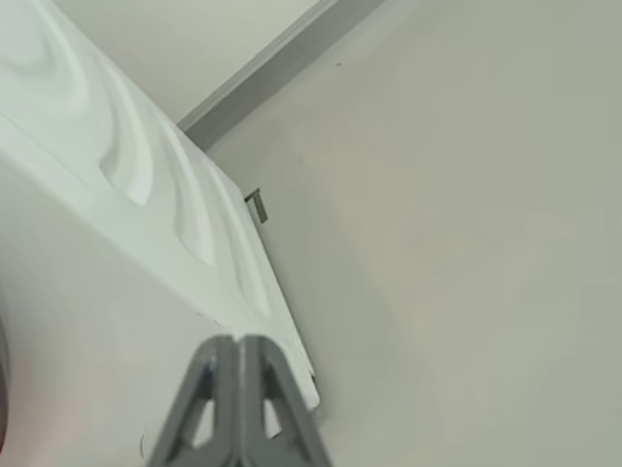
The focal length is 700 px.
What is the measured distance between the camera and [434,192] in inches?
32.53

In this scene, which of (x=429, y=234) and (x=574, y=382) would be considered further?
(x=429, y=234)

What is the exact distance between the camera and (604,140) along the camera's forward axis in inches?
28.89

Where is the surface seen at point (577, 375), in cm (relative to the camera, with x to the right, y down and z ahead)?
(21.5, 11.6, 58.6)

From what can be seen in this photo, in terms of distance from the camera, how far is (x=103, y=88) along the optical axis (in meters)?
0.810

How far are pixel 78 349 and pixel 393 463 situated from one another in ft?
0.995

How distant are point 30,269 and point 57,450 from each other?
0.205 meters

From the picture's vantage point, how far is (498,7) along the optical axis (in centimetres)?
98.1

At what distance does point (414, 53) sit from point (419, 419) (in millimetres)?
574

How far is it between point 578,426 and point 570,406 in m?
0.019

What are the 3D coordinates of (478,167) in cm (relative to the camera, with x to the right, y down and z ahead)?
(17.9, -7.0, 81.2)

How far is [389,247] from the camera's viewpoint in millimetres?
815

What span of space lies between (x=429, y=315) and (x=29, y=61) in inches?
18.05

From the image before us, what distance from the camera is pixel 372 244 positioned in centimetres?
83.6

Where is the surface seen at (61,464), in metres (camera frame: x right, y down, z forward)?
(-0.242, 0.221, 0.619)

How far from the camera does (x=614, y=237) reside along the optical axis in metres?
0.654

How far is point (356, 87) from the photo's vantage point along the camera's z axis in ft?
3.517

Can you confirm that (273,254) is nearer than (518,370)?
No

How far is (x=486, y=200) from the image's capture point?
775 millimetres

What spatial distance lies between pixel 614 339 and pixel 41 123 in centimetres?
49.9
